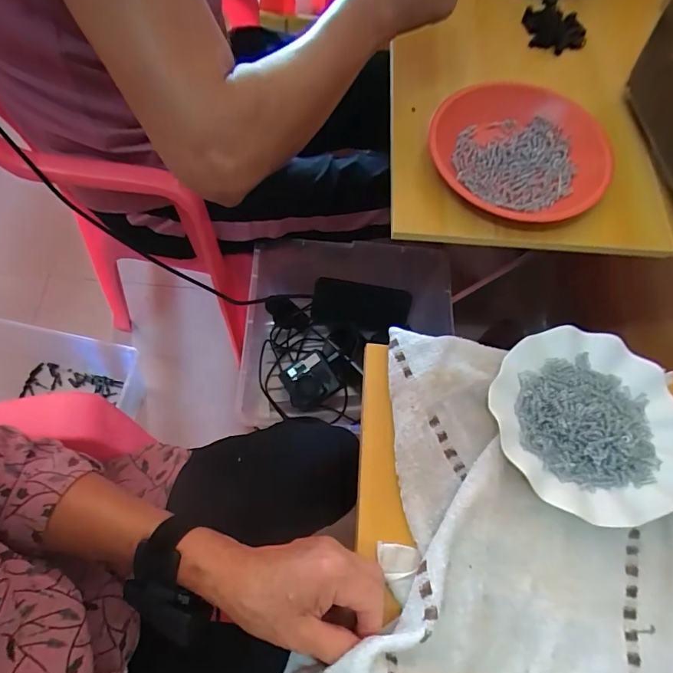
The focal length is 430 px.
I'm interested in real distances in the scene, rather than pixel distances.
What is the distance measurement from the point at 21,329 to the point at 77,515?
656 millimetres

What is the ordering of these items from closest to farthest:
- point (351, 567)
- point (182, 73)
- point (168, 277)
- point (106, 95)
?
point (351, 567)
point (182, 73)
point (106, 95)
point (168, 277)

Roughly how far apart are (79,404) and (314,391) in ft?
1.13

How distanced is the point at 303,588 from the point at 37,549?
215 millimetres

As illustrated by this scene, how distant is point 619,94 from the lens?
1.970 ft

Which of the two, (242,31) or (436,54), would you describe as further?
(242,31)

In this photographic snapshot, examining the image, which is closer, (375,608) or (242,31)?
(375,608)

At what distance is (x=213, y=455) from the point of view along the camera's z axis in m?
0.48

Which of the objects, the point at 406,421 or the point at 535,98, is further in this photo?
the point at 535,98

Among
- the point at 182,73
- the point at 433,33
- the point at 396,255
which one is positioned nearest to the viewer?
the point at 182,73

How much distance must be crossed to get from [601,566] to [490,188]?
39.0cm

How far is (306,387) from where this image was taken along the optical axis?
66.5cm

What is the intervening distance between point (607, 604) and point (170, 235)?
0.65m

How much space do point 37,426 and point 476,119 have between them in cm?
57.2

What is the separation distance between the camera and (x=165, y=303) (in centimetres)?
102.2

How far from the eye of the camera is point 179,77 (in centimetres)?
34.1

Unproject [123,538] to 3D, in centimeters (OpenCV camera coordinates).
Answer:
(-15.7, 14.9, 29.1)

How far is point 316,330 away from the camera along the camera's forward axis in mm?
774

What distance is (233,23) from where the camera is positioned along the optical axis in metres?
0.74

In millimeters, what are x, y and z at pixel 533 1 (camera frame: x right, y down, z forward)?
(258, -439, 647)

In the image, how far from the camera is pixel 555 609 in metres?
0.35

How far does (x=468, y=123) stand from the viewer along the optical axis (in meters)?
0.55

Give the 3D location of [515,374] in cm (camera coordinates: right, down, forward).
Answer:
(17.0, 4.0, 42.7)
